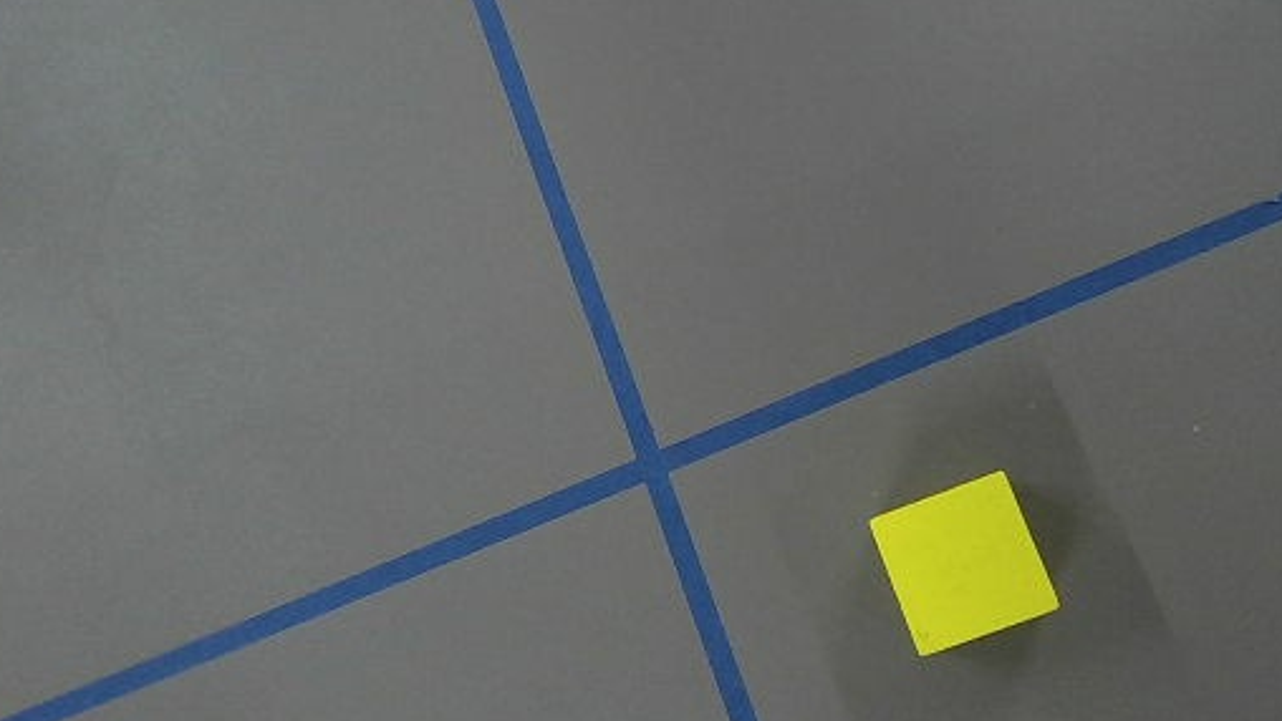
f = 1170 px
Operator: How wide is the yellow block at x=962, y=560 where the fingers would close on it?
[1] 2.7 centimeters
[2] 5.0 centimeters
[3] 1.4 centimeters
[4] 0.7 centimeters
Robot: [2]
